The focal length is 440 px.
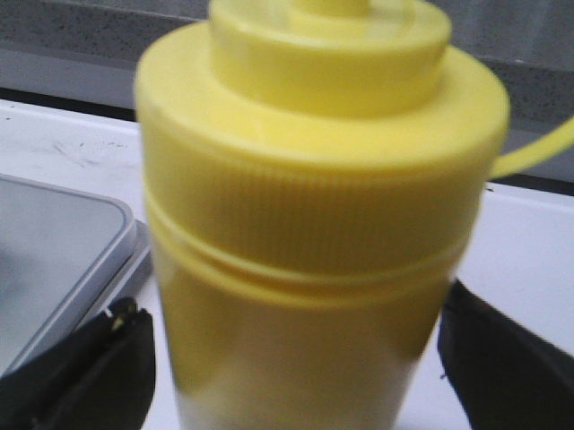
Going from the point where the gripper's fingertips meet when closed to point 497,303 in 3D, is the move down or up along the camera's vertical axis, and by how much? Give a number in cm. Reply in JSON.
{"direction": "down", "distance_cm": 2.5}

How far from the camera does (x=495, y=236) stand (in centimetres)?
30.3

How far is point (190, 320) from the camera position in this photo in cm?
9.4

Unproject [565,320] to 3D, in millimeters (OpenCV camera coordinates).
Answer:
(157, 65, 248)

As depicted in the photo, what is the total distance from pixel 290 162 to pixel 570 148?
1.097 ft

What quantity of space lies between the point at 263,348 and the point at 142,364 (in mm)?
38

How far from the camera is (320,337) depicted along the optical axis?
8.9 cm

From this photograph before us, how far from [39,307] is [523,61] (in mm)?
317

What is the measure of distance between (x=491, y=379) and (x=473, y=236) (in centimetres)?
22.9

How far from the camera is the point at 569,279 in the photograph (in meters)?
0.275

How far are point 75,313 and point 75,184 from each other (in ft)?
0.489

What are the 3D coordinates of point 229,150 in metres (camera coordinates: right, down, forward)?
(-0.009, -0.009, 0.075)

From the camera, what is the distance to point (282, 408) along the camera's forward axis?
10.1 cm

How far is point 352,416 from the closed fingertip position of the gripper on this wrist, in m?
0.027

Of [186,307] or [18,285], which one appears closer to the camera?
[186,307]

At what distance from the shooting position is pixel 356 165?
0.078m

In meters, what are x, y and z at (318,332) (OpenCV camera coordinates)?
(0.007, 0.025, 0.088)

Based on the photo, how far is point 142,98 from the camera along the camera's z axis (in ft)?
0.297

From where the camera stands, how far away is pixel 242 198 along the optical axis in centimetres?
7.6

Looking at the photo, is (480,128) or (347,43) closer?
(347,43)

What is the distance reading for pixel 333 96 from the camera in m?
0.087

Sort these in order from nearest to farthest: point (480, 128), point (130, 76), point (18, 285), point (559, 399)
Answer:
point (559, 399) → point (480, 128) → point (18, 285) → point (130, 76)

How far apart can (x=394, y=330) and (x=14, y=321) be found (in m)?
0.157

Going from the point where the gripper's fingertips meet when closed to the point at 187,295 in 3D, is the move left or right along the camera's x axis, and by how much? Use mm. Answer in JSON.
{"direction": "left", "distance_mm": 23}

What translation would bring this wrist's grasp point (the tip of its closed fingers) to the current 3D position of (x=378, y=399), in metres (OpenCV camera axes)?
(0.022, 0.021, 0.004)

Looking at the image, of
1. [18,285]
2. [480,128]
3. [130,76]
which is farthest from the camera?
[130,76]

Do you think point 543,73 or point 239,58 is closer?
point 239,58
